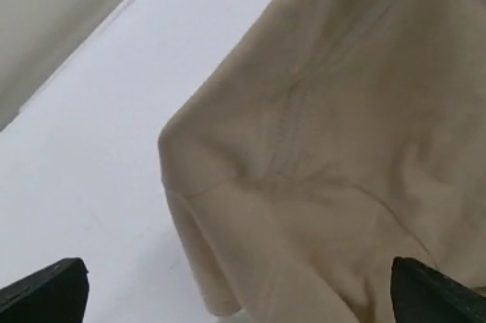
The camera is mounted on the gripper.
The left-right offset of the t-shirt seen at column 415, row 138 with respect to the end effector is 8.4 centimetres right.
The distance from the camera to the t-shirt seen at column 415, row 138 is 24.8 centimetres.
